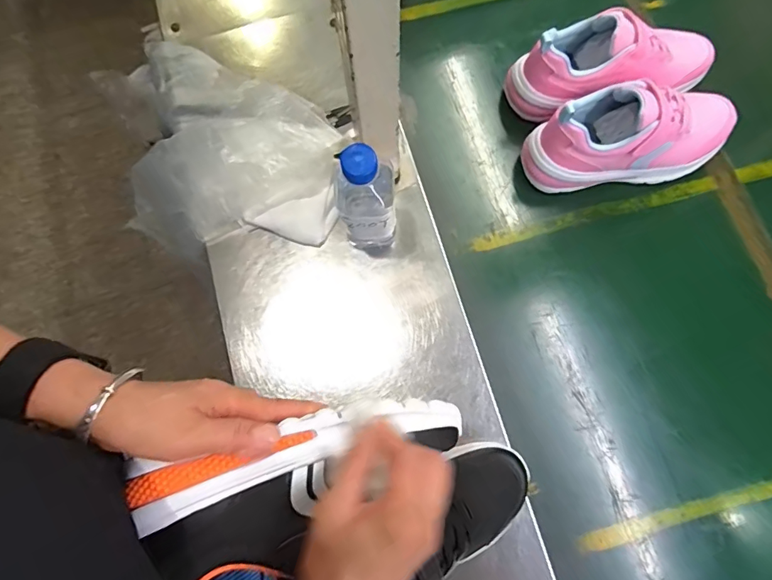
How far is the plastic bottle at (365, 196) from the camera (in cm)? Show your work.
Opposite edges: (362, 142), (367, 250)
Physical size parallel to the image plane ≈ 11.0 cm
Apparent size = √((367 - 362)² + (250 - 142)²) = 108 px
Focal length ≈ 470 px
Distance from the camera = focal length × physical size / apparent size = 470 × 11.0 / 108 = 47.9 cm
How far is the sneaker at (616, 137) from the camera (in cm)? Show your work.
Opposite edges: (523, 143), (737, 123)
Physical size parallel to the image plane ≈ 25.3 cm
Apparent size = √((737 - 523)² + (143 - 123)²) = 215 px
Distance from the camera = focal length × physical size / apparent size = 470 × 25.3 / 215 = 55.3 cm
